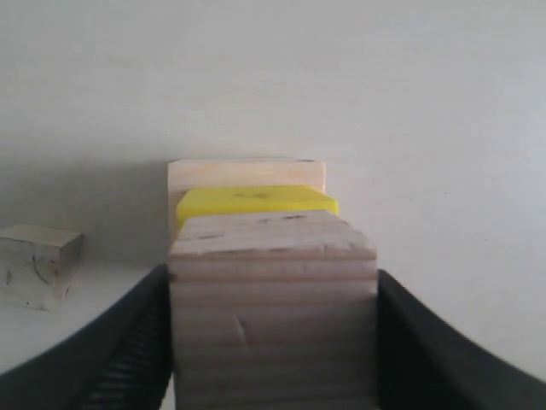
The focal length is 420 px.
**If I poke the left side of the yellow cube at [223, 200], as seen in the image, does it move closer to the large pale wood cube at [38, 256]?
[A] yes [B] no**
B

**If you listed the objects in the order a Hebrew reader scans a line, which comes last, the large pale wood cube at [38, 256] or the yellow cube at [223, 200]?
[A] the yellow cube [B] the large pale wood cube**
B

**If a function returns true when its first argument is nearer the camera, does `check(the large pale wood cube at [38, 256], the yellow cube at [223, 200])` return true?
[A] yes [B] no**
B

